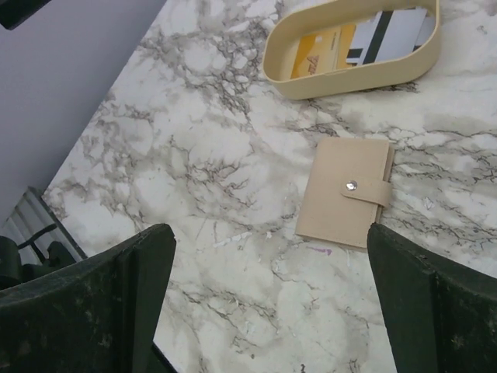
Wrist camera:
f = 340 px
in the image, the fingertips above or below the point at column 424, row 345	above
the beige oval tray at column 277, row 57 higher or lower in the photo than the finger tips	higher
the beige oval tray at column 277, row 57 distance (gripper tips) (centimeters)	31.6
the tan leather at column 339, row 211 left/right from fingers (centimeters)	6.1 to the right
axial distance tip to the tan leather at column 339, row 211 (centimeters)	10.5
